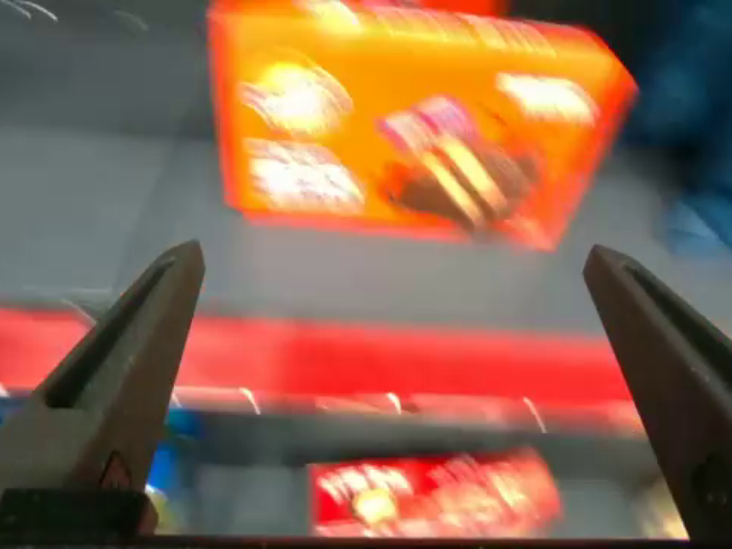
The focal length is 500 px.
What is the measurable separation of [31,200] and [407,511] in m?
0.41

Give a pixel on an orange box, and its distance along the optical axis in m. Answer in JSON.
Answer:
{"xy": [410, 130], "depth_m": 0.247}

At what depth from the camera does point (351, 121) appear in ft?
0.80

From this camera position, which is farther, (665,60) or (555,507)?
(555,507)

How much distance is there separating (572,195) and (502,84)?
0.13 m

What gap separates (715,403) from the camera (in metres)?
0.08

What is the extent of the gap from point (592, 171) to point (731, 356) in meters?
0.30

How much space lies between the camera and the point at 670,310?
0.10 meters

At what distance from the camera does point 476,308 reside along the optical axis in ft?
0.82

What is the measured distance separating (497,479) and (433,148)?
0.40 meters

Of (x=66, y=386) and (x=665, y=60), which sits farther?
(x=665, y=60)

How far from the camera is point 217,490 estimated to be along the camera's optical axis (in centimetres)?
58.9

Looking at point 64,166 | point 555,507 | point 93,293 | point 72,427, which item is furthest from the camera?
point 555,507

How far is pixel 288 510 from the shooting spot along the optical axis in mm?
584

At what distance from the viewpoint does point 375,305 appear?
0.795ft

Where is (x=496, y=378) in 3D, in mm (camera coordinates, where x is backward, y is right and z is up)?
(-255, 66, -53)

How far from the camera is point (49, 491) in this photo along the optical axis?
6.0 cm

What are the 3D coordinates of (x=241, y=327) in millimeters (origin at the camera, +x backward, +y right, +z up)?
(-234, -58, -25)
